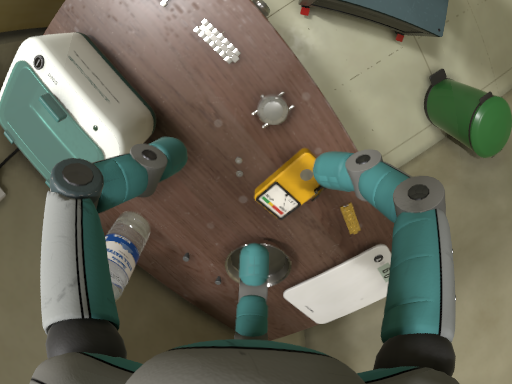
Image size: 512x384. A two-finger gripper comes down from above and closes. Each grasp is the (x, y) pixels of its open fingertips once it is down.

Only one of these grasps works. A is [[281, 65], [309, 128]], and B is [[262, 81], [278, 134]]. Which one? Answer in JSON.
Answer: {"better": "B", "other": "slips"}

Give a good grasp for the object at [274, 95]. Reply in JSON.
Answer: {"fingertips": [[249, 87], [293, 128]]}

